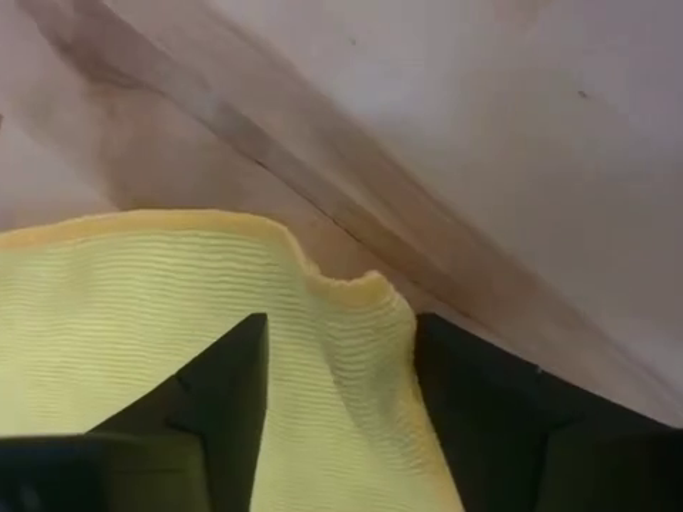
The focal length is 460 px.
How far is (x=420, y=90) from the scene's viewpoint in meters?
0.089

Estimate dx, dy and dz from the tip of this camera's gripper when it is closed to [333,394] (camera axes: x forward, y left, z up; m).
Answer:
(0.002, 0.004, -0.015)

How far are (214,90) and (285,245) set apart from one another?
3.7cm

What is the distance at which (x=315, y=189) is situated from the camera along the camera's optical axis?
0.102 meters

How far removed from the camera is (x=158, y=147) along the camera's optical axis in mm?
108

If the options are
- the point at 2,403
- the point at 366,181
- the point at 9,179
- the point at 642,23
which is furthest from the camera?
the point at 2,403

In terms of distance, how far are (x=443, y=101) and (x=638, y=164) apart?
3.6 cm

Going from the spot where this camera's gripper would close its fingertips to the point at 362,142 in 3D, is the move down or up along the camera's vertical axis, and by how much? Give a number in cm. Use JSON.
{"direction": "up", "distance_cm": 4.1}

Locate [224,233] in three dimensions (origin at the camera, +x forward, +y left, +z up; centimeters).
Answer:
(10.6, 2.7, 0.5)

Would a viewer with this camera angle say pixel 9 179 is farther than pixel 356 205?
Yes

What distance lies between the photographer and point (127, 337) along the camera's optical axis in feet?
0.409

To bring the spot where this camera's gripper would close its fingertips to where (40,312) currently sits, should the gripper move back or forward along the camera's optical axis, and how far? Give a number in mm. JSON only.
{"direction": "forward", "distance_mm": 20}

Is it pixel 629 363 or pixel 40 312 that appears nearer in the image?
pixel 629 363

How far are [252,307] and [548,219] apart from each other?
2.61 inches

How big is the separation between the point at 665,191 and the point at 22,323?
0.537ft

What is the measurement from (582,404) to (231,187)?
8.1 cm

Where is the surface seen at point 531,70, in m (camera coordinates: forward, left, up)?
(0.083, -0.033, 0.033)

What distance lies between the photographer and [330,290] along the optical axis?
9.9 centimetres

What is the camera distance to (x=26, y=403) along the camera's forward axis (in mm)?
146

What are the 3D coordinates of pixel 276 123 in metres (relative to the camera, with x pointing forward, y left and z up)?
(0.099, 0.014, 0.029)

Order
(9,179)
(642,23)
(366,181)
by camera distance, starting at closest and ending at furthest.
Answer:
1. (642,23)
2. (366,181)
3. (9,179)

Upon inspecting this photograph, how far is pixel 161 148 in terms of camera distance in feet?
0.355

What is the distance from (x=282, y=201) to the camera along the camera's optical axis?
0.105 metres

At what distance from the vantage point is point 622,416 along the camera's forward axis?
2.58 inches

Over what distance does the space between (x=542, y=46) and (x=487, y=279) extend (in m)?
0.045

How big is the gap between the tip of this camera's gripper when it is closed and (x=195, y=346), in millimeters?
42

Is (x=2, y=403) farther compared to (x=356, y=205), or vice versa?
(x=2, y=403)
